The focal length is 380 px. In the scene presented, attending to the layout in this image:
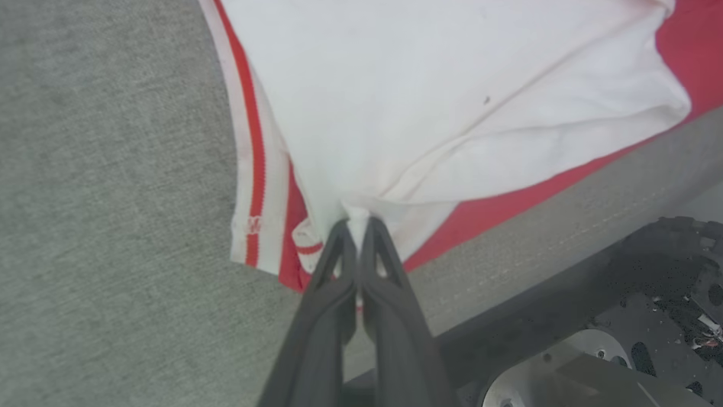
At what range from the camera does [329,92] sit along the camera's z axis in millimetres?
124

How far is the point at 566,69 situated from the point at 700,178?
137mm

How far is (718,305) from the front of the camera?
1.385 ft

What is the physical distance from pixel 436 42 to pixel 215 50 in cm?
7.5

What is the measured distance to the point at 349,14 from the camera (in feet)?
0.408

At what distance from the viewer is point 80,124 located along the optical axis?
120mm

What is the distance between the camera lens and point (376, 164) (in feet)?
0.410

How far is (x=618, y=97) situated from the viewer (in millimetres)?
142

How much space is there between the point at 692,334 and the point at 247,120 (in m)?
0.592

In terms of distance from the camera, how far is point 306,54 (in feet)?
0.402

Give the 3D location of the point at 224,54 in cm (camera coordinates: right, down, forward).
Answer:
(-4.5, -4.9, 12.5)

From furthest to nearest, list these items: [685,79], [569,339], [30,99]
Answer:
1. [569,339]
2. [685,79]
3. [30,99]

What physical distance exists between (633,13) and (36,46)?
0.688 feet

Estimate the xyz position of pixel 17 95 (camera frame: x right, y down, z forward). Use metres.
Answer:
(-0.107, -0.034, 0.116)

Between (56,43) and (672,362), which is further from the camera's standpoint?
(672,362)

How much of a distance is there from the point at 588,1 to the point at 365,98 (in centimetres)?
9.3

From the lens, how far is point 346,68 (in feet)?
0.408

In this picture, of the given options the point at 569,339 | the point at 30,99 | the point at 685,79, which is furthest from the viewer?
the point at 569,339

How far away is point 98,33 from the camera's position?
0.398ft

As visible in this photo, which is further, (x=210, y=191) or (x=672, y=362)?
(x=672, y=362)

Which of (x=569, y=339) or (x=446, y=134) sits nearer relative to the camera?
(x=446, y=134)

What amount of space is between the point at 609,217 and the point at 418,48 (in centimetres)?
13.6

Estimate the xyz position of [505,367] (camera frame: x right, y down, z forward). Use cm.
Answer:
(15.0, 17.1, 38.3)
